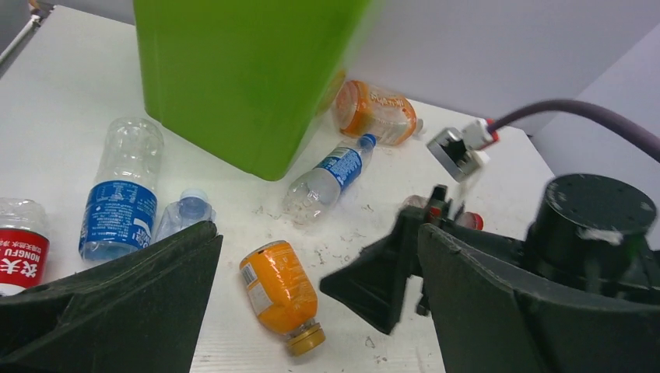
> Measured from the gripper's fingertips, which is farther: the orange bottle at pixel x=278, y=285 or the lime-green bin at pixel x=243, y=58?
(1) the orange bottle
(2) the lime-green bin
2
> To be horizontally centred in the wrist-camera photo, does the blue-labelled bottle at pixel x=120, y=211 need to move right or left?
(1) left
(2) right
2
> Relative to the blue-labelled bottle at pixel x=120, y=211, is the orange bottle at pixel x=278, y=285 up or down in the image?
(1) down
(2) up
1
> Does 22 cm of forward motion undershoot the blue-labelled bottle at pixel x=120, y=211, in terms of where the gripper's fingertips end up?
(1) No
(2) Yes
1
